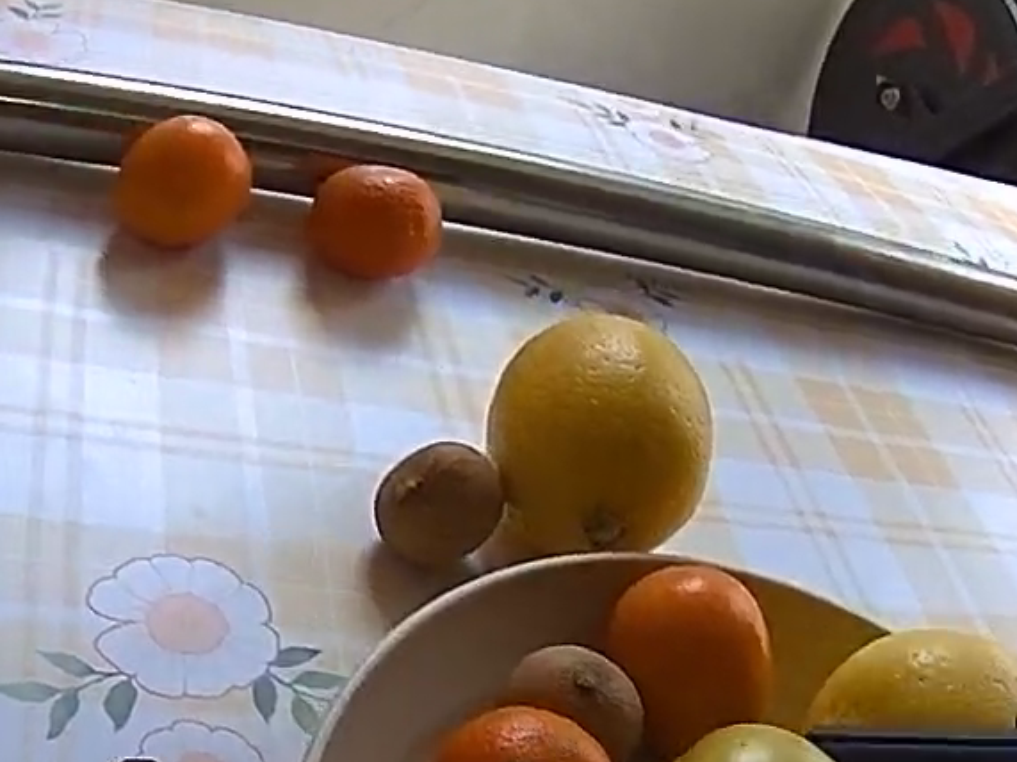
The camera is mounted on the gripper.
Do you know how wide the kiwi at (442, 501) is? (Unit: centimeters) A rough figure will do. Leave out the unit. 3
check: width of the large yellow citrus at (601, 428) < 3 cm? No
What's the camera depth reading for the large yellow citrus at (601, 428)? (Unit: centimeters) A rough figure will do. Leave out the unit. 29
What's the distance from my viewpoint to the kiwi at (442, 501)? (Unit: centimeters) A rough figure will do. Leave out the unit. 29
